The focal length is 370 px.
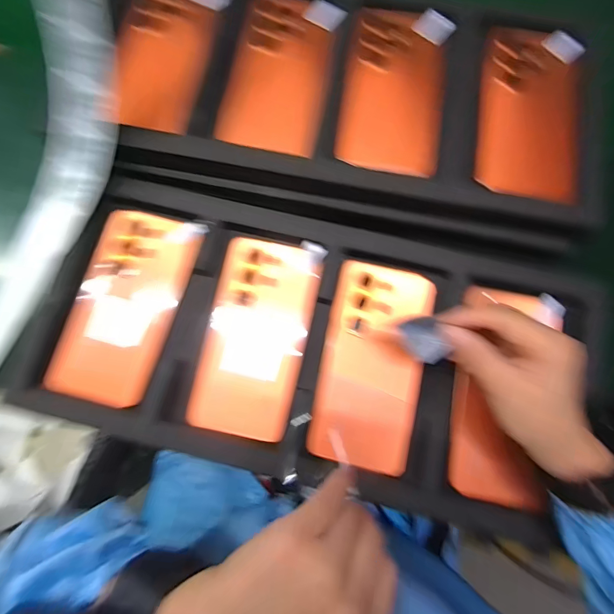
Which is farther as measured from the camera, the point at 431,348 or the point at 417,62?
the point at 417,62

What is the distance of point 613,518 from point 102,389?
382 millimetres

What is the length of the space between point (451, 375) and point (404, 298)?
77mm

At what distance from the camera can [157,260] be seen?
0.346 meters

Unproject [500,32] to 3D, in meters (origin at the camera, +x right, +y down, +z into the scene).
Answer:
(0.185, -0.264, 0.330)

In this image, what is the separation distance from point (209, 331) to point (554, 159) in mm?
337

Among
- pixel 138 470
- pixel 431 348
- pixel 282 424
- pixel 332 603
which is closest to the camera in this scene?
pixel 332 603

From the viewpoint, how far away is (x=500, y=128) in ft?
1.038

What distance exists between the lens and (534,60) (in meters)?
0.322

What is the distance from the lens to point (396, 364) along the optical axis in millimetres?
316

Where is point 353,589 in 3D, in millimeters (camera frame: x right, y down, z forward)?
(23, 138, 189)

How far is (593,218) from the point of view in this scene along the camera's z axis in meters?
0.289

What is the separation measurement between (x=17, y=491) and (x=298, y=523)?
0.532m

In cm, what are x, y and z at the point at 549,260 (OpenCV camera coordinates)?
(21.4, -4.2, 31.6)

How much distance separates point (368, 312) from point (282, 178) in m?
0.152

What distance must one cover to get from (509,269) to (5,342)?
1.550ft

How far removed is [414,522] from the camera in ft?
1.340

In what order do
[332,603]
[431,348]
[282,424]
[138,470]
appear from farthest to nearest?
1. [138,470]
2. [282,424]
3. [431,348]
4. [332,603]

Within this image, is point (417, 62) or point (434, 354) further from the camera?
point (417, 62)

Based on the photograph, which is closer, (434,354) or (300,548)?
(300,548)

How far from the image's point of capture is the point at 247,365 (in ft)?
1.060

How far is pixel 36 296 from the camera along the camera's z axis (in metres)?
0.343

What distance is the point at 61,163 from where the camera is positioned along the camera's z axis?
0.312m
